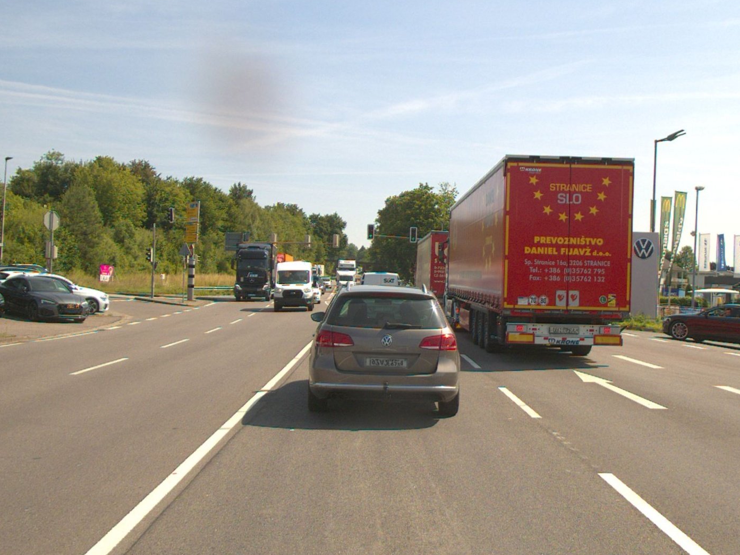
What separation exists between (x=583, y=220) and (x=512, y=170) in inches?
65.9

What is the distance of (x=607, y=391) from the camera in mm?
12554

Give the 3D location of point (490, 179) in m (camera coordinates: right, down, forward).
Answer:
(2.79, -2.16, 19.77)

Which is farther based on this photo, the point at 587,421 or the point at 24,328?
the point at 24,328

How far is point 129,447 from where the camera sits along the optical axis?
7.89m

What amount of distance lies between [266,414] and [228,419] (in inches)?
21.4

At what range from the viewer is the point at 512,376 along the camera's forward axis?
571 inches

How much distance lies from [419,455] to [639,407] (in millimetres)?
4457

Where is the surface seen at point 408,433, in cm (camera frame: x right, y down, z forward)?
(39, 151, 872)

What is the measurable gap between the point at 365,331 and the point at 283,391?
3128 millimetres

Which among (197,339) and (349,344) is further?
(197,339)

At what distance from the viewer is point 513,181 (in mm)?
16822

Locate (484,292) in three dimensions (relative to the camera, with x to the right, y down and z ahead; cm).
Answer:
(269, 35, 2000)

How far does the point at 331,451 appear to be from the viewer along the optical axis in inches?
303

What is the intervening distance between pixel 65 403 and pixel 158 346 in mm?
10175

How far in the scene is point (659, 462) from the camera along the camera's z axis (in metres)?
7.45

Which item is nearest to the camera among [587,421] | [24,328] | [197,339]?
[587,421]

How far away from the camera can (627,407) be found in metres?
11.0

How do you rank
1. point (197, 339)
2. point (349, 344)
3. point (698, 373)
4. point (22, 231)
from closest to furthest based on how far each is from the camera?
point (349, 344), point (698, 373), point (197, 339), point (22, 231)

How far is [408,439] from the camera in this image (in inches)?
329

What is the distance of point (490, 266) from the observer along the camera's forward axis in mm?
19162

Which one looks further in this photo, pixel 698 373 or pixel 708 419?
pixel 698 373

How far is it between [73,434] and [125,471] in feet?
6.77
